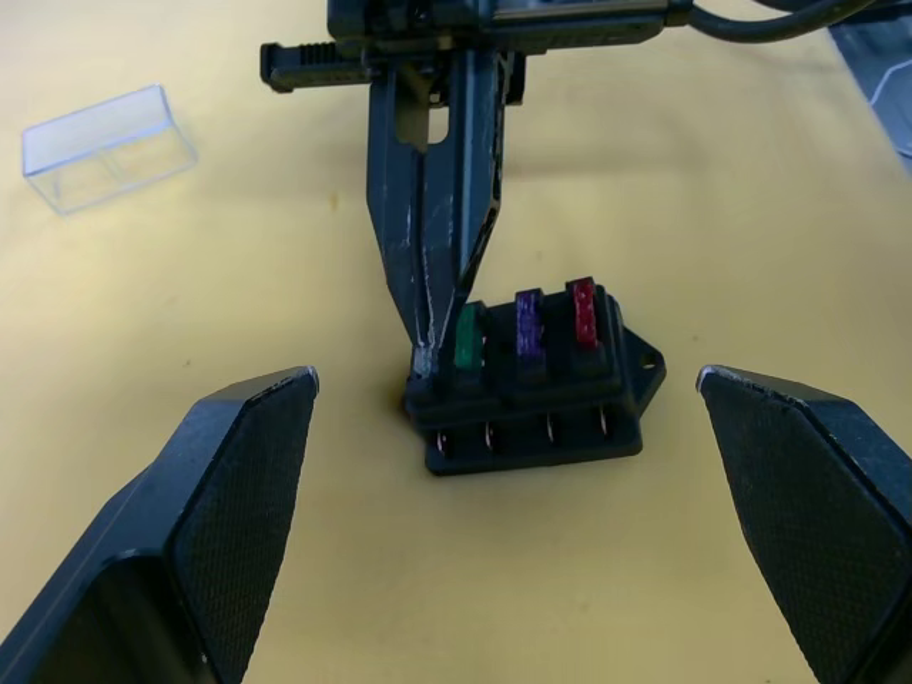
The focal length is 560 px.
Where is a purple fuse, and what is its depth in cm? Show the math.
Location: (530, 349)
Edge pixels: (527, 291), (530, 360)
Span in the image = √((530 − 527)² + (360 − 291)²) = 69 px
Physical span ≈ 1.9 cm
Depth = focal length × physical span / span in the image = 560 × 1.9 / 69 = 15.4 cm
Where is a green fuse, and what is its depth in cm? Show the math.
Location: (470, 341)
Edge pixels: (469, 304), (469, 369)
Span in the image = 369 − 304 = 65 px
Physical span ≈ 1.8 cm
Depth = focal length × physical span / span in the image = 560 × 1.8 / 65 = 15.5 cm
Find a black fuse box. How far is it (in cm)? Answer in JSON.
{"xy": [543, 381], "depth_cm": 14.4}
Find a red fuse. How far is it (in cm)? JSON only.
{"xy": [584, 288], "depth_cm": 14.8}
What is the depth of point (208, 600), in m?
0.062
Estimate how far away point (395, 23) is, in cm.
13.9
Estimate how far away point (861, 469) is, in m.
0.064
